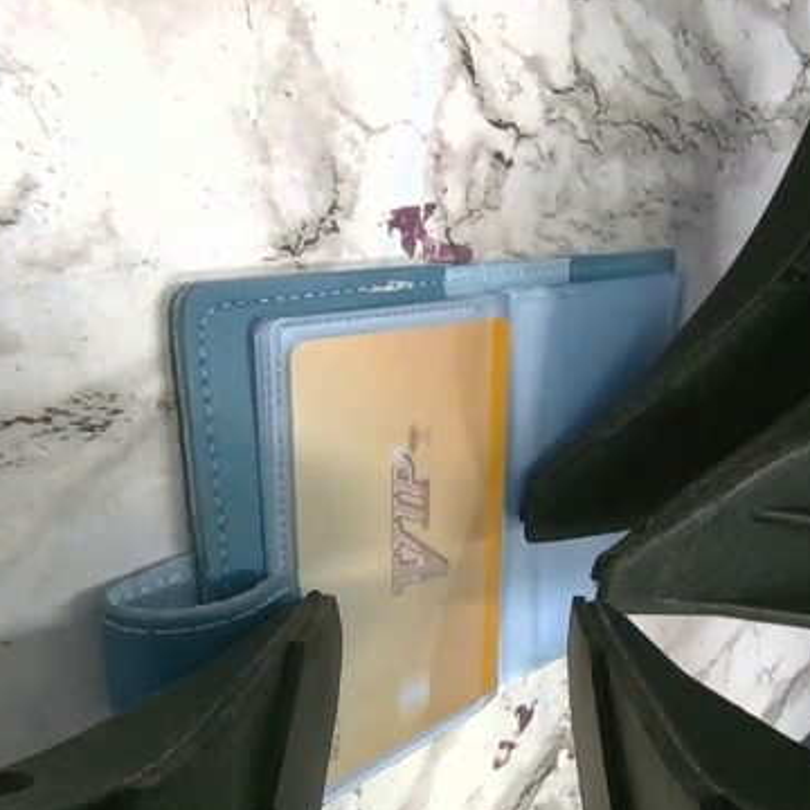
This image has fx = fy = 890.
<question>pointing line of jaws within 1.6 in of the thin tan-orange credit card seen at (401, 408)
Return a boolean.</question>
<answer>True</answer>
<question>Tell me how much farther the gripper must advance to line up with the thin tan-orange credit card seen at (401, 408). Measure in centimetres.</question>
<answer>3.7 cm.</answer>
